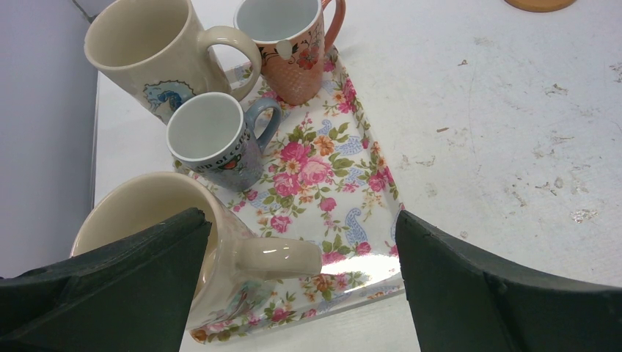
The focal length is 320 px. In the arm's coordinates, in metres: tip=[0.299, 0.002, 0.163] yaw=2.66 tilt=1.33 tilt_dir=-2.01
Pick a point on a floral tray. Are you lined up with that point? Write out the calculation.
Floral tray: at (323, 199)
Going straight down, the gripper lands at: (313, 241)
Gap right in the image ≈ -0.007 m, ignoring height (the point only appears right of the landing spot because of the viewpoint)
Gap up in the image ≈ 0.067 m
Image right, in the arm's axes = (cos(yaw), sin(yaw)) = (cos(2.66), sin(2.66)) = (-0.886, 0.463)
Image up, in the arm's axes = (-sin(yaw), cos(yaw)) = (-0.463, -0.886)
Move = gap right × image right + gap up × image up = -0.007 × (-0.886, 0.463) + 0.067 × (-0.463, -0.886) = (-0.025, -0.063) m
Target = tip + move = (0.299, 0.002) + (-0.025, -0.063) = (0.274, -0.061) m
Distance to move = √((-0.025)² + (-0.063)²) = 0.068 m
Lined up (within 0.02 m)? 0.068 ≥ 0.02, so no
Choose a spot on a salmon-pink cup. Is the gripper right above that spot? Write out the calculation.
Salmon-pink cup: at (282, 23)
Going straight down, the gripper lands at: (313, 241)
Gap right in the image ≈ -0.039 m
Gap up in the image ≈ 0.229 m
Image right, in the arm's axes = (cos(yaw), sin(yaw)) = (cos(2.66), sin(2.66)) = (-0.886, 0.463)
Image up, in the arm's axes = (-sin(yaw), cos(yaw)) = (-0.463, -0.886)
Move = gap right × image right + gap up × image up = -0.039 × (-0.886, 0.463) + 0.229 × (-0.463, -0.886) = (-0.071, -0.221) m
Target = tip + move = (0.299, 0.002) + (-0.071, -0.221) = (0.228, -0.219) m
Distance to move = √((-0.071)² + (-0.221)²) = 0.232 m
Lined up (within 0.02 m)? 0.232 ≥ 0.02, so no
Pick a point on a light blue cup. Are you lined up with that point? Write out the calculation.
Light blue cup: at (202, 139)
Going straight down, the gripper lands at: (313, 241)
Gap right in the image ≈ -0.112 m
Gap up in the image ≈ 0.108 m
Image right, in the arm's axes = (cos(yaw), sin(yaw)) = (cos(2.66), sin(2.66)) = (-0.886, 0.463)
Image up, in the arm's axes = (-sin(yaw), cos(yaw)) = (-0.463, -0.886)
Move = gap right × image right + gap up × image up = -0.112 × (-0.886, 0.463) + 0.108 × (-0.463, -0.886) = (0.049, -0.148) m
Target = tip + move = (0.299, 0.002) + (0.049, -0.148) = (0.348, -0.146) m
Distance to move = √(0.049² + (-0.148)²) = 0.156 m
Lined up (within 0.02 m)? 0.156 ≥ 0.02, so no
